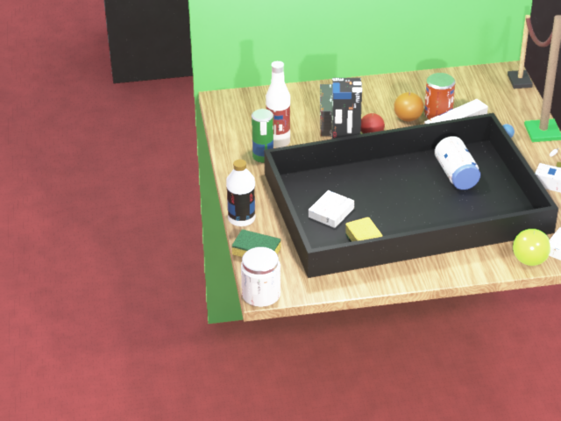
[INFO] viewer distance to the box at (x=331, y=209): 3.1 m.
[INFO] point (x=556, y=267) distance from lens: 3.0 m.
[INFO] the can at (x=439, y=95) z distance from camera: 3.4 m.
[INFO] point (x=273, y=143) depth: 3.3 m.
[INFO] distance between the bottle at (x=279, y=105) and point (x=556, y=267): 0.8 m.
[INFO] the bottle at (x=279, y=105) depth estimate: 3.3 m.
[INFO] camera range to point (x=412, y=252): 3.0 m.
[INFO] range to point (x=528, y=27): 3.4 m.
